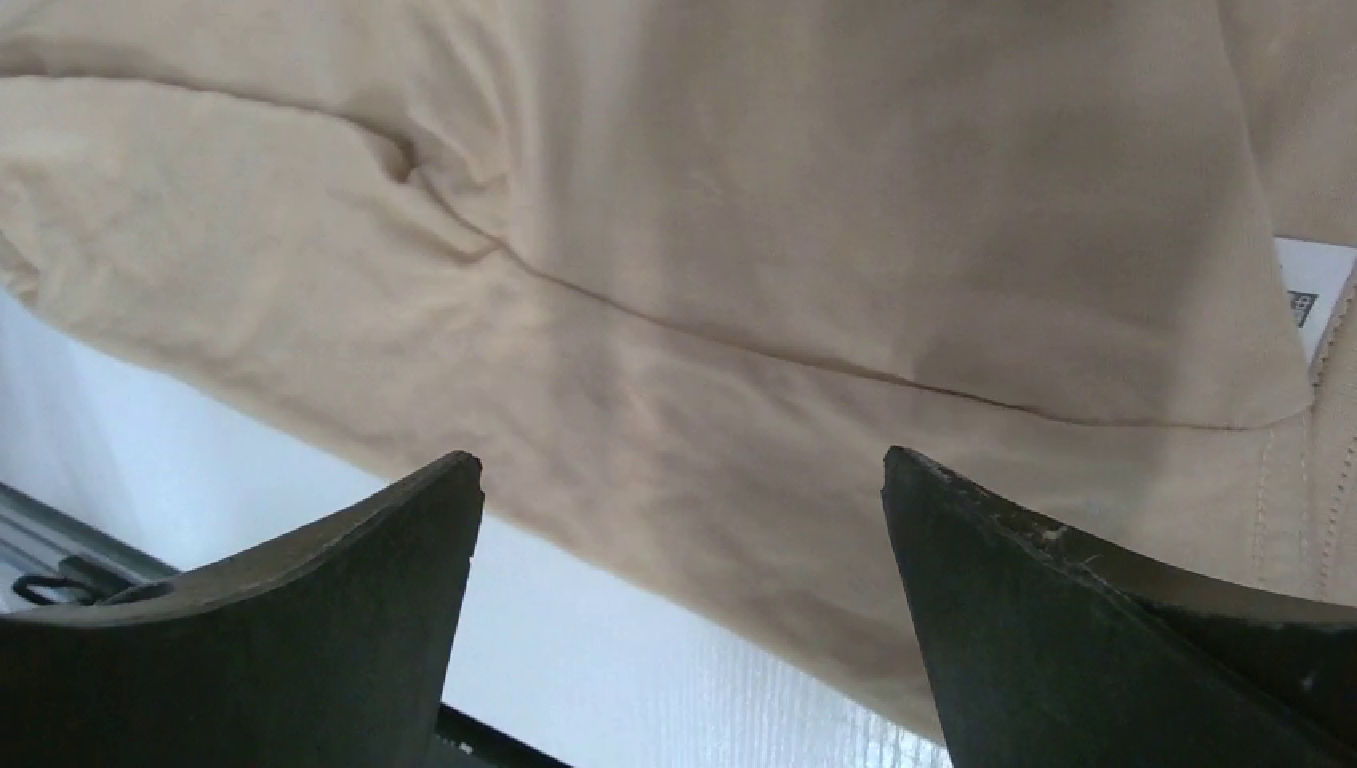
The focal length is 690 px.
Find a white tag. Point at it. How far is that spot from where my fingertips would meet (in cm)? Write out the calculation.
Where the fingertips would meet: at (681, 466), depth ≈ 14.9 cm
White tag: at (1317, 288), depth ≈ 12.0 cm
Forward = object depth - fingertip depth = 12.0 - 14.9 = -2.9 cm
Right of the fingertips ≈ 11.3 cm
Down from the fingertips ≈ -3.4 cm
Distance = √(forward² + right² + down²) = √((-2.9)² + 11.3² + (-3.4)²) = 12.2 cm
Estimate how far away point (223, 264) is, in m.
0.293
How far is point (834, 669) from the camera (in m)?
0.199
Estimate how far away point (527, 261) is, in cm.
20.7
